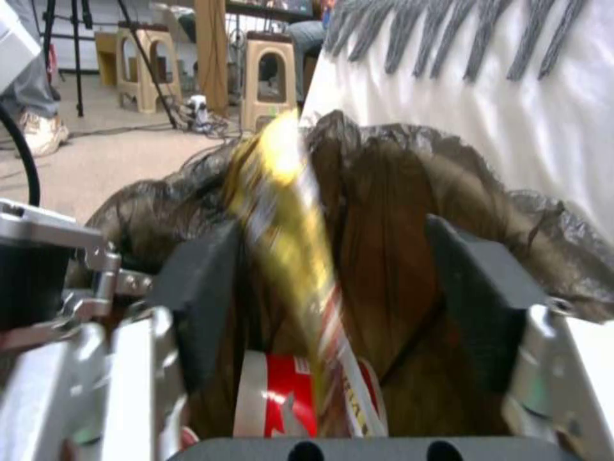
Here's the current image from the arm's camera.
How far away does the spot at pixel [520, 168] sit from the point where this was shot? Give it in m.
The z-distance from the camera to the spot at pixel [520, 168] is 0.395 metres.
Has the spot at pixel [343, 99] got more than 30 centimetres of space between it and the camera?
yes
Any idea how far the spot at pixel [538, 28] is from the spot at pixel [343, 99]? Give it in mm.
The distance from the spot at pixel [538, 28] to the spot at pixel [343, 99] is 316 millimetres.
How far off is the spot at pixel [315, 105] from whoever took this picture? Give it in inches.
The spot at pixel [315, 105] lies at roughly 24.9 inches from the camera.
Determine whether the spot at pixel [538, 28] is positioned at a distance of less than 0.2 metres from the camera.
no
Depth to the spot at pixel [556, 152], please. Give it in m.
The spot at pixel [556, 152] is at a depth of 0.362 metres.
